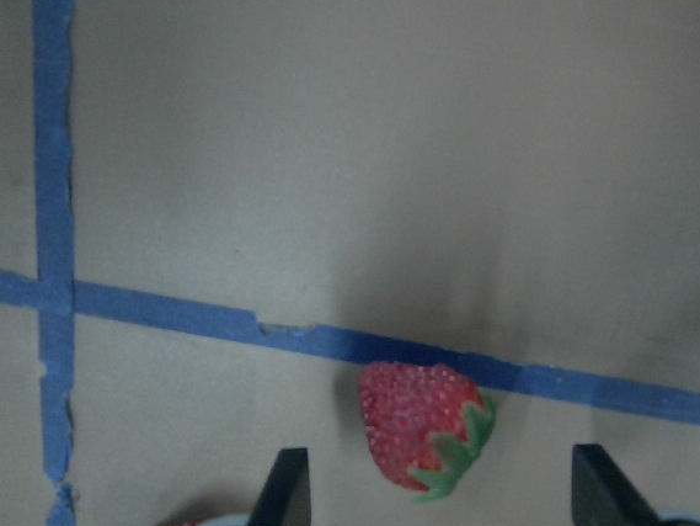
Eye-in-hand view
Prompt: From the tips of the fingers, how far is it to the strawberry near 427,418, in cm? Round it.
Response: Approximately 4 centimeters.

